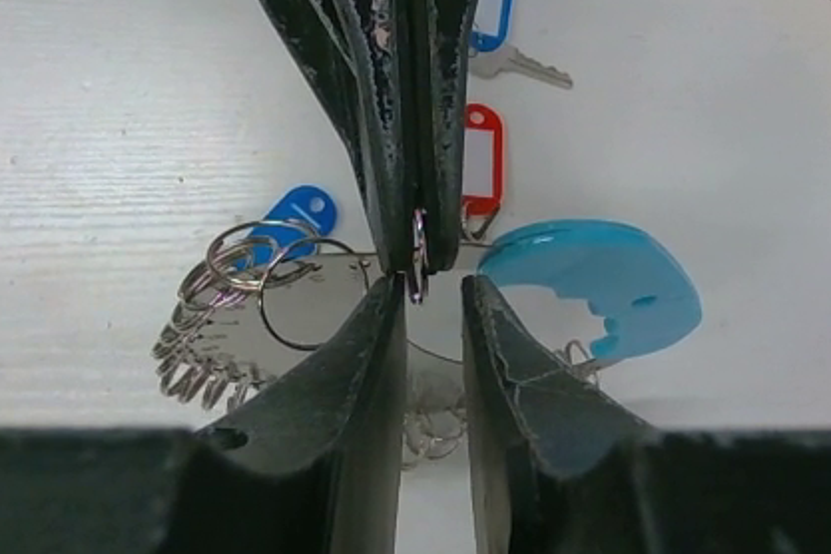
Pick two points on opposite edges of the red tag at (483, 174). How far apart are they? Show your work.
Actual size ≈ 4.7 cm
Endpoints: (483, 106), (483, 216)
Apparent size = 216 − 106 = 110 px
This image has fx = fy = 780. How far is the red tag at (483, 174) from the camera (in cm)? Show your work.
Distance from the camera = focal length × actual size ÷ apparent size = 780 × 4.7 ÷ 110 = 33.3 cm
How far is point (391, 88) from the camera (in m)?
0.130
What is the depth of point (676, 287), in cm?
19.5
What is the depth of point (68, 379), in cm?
26.9
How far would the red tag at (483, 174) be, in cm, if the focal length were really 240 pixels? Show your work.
Distance from the camera = focal length × actual size ÷ apparent size = 240 × 4.7 ÷ 110 = 10.3 cm
